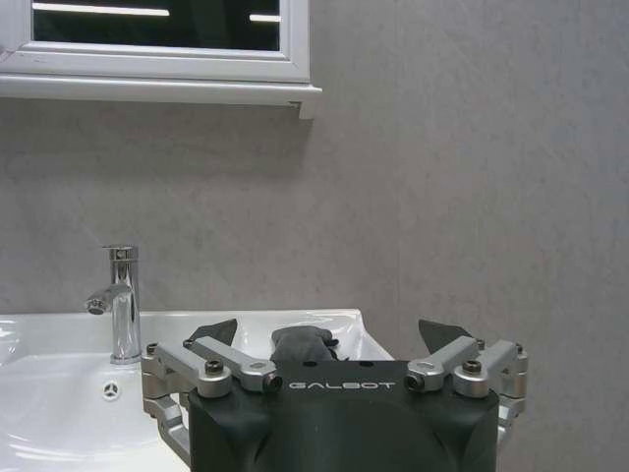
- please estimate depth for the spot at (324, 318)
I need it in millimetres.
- 703 millimetres
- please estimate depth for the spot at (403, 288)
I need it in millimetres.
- 748 millimetres
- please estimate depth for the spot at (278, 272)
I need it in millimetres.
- 721 millimetres
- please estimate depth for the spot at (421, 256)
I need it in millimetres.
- 748 millimetres
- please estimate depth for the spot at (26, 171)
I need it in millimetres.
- 680 millimetres
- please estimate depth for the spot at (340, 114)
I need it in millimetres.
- 733 millimetres
